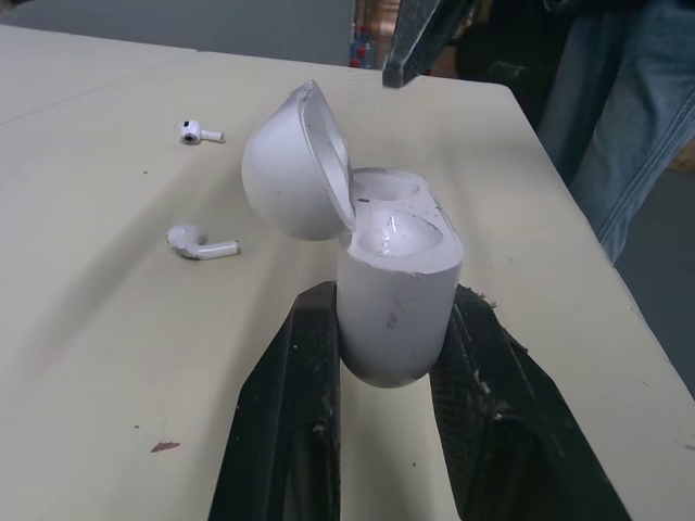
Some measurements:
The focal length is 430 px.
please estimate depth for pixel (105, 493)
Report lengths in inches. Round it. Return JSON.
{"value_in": 4}
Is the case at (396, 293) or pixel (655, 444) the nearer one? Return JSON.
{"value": "case at (396, 293)"}
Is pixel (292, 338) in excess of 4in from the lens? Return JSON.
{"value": false}
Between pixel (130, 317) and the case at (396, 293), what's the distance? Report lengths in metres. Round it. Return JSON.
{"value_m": 0.11}
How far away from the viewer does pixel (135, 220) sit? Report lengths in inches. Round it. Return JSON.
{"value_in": 7}
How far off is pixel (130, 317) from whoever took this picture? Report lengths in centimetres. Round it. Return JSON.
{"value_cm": 14}
